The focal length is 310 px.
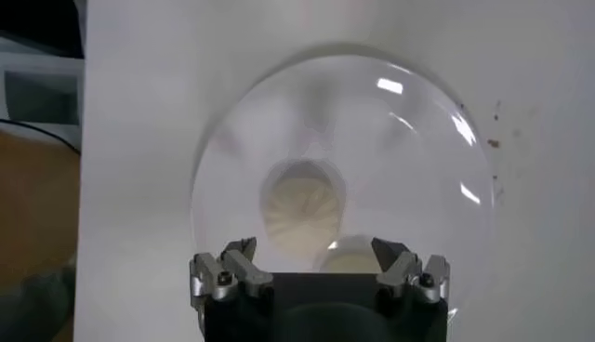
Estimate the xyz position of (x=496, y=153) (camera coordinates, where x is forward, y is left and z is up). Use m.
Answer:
(0.349, -0.226, 0.021)

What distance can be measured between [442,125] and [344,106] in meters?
0.11

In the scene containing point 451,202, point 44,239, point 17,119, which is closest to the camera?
point 451,202

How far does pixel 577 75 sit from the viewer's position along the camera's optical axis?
14.02 inches

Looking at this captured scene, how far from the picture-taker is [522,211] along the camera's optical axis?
1.166ft

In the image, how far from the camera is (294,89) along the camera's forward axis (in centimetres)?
30.5

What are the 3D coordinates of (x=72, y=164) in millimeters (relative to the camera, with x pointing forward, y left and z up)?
(972, 735, 24)

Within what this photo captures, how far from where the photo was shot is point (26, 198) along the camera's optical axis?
0.97m

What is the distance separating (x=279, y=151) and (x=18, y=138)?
106.2 cm

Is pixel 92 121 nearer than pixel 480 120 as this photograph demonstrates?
Yes

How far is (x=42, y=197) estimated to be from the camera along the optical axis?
97.8 cm

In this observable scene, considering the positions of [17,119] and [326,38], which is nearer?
[326,38]

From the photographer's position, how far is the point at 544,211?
0.36m

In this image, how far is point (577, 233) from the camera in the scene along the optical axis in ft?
1.20

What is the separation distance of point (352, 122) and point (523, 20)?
23.4 cm

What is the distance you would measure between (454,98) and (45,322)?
3.903ft

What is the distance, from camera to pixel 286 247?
0.33 metres

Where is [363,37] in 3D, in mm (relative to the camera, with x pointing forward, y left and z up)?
(328, -67, 145)

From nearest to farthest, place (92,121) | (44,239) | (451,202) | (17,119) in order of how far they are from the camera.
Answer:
(92,121), (451,202), (17,119), (44,239)

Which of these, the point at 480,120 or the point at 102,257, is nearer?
the point at 102,257

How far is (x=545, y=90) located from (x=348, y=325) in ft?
1.25

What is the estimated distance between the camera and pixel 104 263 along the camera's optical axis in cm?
30.8

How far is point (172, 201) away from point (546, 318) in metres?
0.46
